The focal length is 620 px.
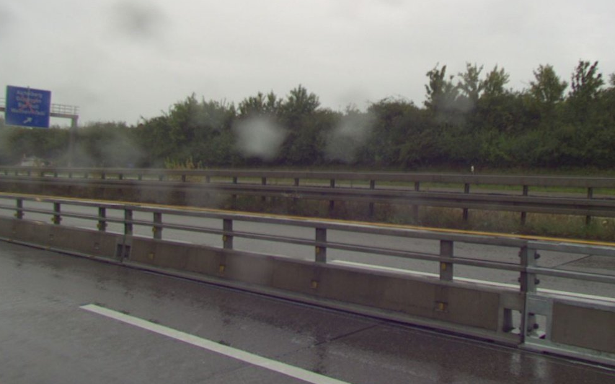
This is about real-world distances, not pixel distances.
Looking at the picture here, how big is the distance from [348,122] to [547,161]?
17.8 metres

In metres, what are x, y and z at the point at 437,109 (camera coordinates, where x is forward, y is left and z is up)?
(45.00, -9.59, 5.91)

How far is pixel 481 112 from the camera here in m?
43.0

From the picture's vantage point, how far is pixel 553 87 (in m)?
38.3

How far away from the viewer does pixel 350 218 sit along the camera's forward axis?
51.5ft

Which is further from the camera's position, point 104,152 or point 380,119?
point 104,152

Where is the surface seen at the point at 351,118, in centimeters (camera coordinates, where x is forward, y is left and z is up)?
(5010, -361, 584)

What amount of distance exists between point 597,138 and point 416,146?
11.6 metres

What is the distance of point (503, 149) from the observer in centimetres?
3919

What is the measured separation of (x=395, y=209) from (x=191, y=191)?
7427 millimetres

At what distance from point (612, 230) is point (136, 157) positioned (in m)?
59.7

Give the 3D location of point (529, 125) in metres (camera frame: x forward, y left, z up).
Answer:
(40.38, -14.68, 4.28)

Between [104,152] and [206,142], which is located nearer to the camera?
[206,142]

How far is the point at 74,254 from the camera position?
9923 millimetres

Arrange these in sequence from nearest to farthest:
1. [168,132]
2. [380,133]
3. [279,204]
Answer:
[279,204]
[380,133]
[168,132]

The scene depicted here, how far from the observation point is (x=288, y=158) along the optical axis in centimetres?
5146

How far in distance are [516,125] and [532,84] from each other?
291 centimetres

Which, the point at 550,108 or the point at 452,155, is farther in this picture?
the point at 452,155

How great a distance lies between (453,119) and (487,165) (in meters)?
5.38

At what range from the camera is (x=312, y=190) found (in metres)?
16.5

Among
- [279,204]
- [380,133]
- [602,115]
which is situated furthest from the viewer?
[380,133]

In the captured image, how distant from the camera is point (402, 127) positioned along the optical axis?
146 ft

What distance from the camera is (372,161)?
152ft
